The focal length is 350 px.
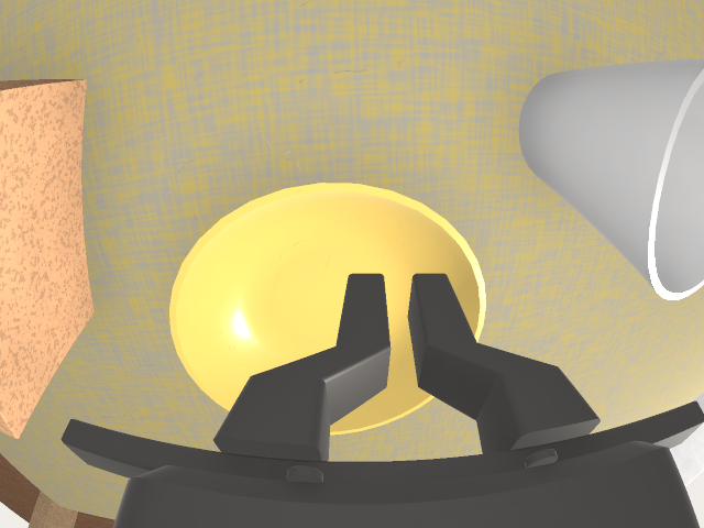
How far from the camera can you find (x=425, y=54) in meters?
0.12

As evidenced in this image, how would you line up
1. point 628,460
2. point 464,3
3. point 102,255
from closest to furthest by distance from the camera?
point 628,460 → point 464,3 → point 102,255

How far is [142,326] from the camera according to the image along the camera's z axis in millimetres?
169

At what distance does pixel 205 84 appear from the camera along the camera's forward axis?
0.388 feet

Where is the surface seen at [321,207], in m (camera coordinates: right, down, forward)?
(-0.012, -0.022, 0.134)

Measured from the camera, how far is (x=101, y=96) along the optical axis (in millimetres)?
111

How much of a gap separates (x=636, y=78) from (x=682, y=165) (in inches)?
2.68

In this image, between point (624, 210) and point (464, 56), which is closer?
point (624, 210)

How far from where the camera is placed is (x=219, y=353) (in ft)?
0.52

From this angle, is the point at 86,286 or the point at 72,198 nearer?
the point at 72,198

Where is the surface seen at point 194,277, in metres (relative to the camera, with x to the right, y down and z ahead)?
(-0.062, 0.005, 0.129)

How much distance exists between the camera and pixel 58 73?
3.96 inches

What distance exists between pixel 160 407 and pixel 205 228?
0.467ft

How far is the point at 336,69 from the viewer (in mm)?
123

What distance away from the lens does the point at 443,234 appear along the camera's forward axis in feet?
0.43

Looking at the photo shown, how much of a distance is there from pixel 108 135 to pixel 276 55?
81mm

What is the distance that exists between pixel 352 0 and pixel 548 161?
10.0cm
